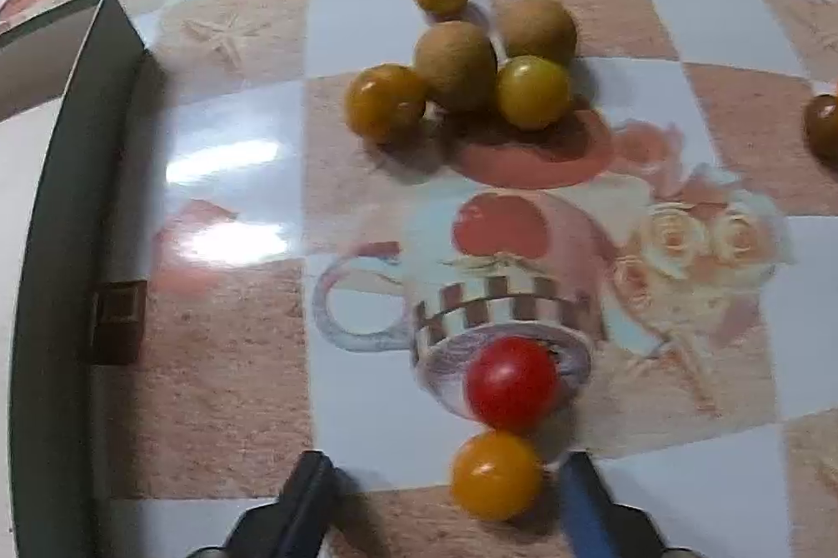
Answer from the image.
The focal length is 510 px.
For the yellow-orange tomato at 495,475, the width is 2 cm.
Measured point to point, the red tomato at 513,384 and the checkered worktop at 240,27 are 16 cm apart.
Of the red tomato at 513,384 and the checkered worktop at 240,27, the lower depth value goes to the red tomato.
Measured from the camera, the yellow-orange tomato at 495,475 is 11 cm away.
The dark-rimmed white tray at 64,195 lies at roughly 12 cm from the camera.
